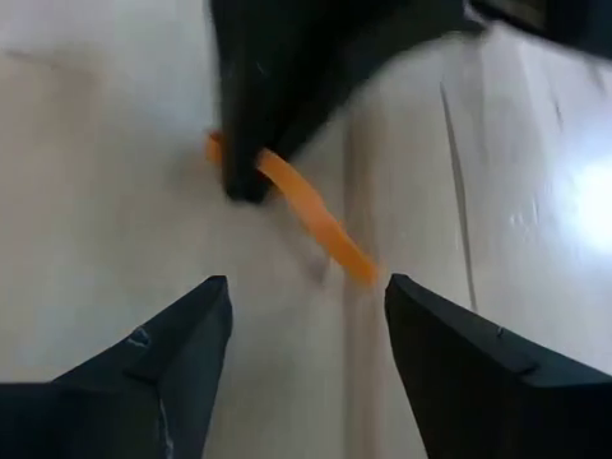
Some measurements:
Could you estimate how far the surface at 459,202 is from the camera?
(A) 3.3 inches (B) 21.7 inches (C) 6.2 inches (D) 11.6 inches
(C)
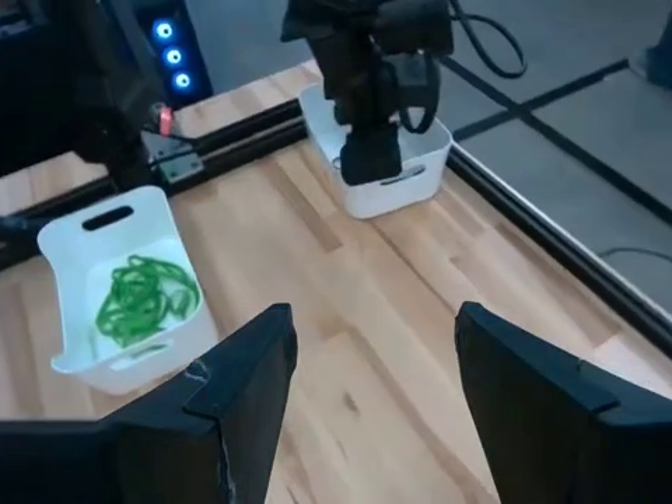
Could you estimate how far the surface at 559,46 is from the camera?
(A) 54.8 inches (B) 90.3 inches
(B)
